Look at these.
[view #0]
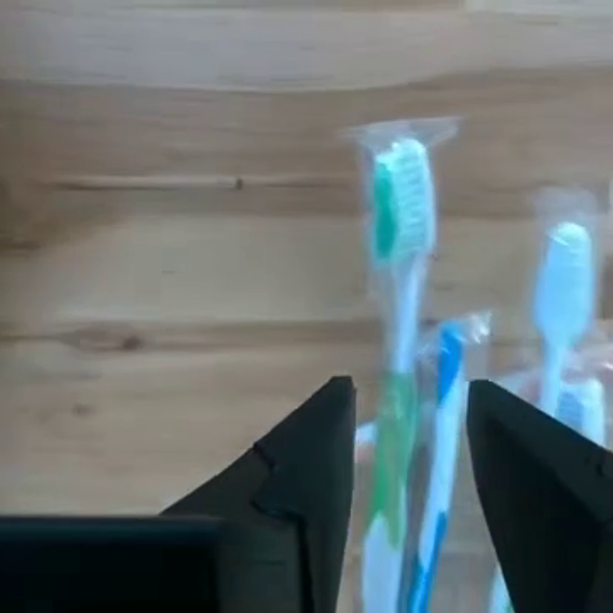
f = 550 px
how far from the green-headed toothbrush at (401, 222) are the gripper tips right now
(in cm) It measures 6.0 centimeters.
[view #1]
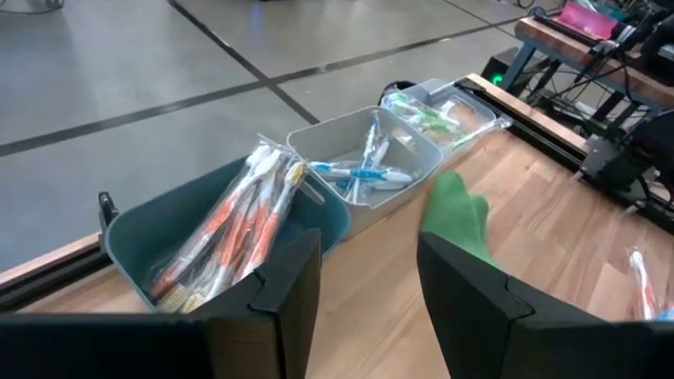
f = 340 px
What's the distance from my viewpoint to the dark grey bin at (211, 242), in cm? 33.6 centimeters.
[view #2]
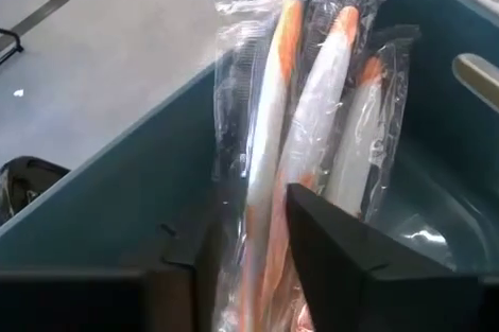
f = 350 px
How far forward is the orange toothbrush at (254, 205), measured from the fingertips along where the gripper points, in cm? 0.7 centimeters.
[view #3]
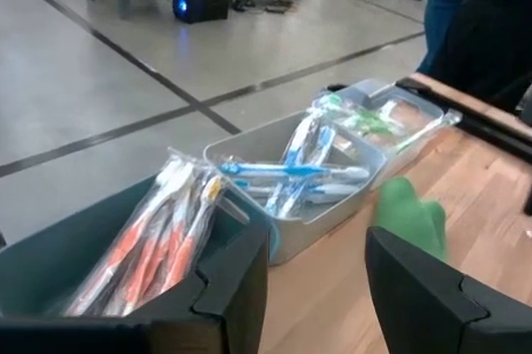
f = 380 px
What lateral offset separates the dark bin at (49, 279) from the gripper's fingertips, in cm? From here, 20.4 centimeters to the left.
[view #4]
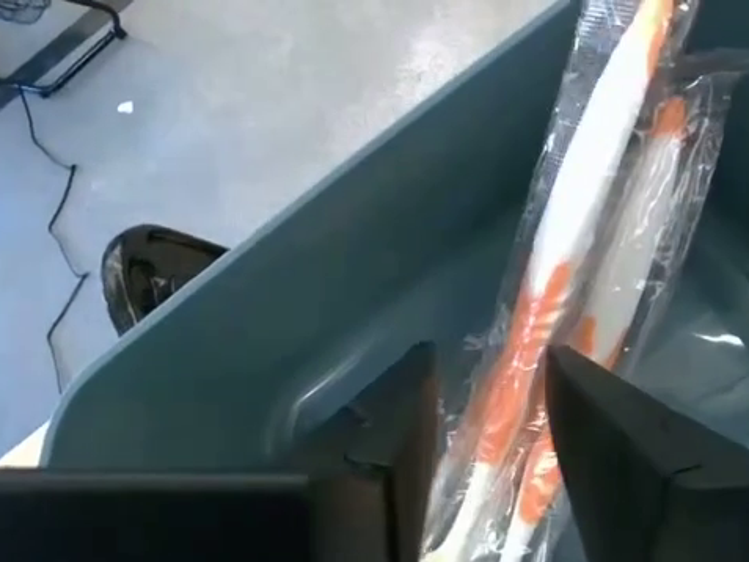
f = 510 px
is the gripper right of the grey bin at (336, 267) yes
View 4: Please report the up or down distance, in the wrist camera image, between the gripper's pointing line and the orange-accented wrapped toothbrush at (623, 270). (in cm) About 1.5 centimeters up.
